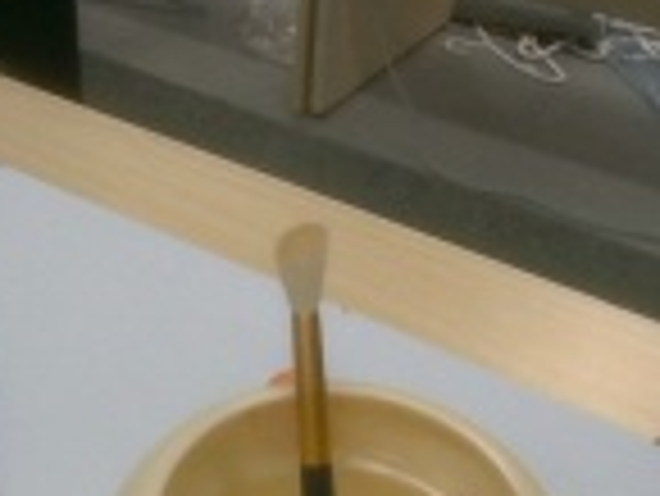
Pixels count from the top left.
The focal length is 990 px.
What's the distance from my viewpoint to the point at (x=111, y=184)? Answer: about 507mm
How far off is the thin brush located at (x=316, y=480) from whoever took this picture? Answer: about 232mm
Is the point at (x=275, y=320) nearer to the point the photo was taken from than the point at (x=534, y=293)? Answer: yes
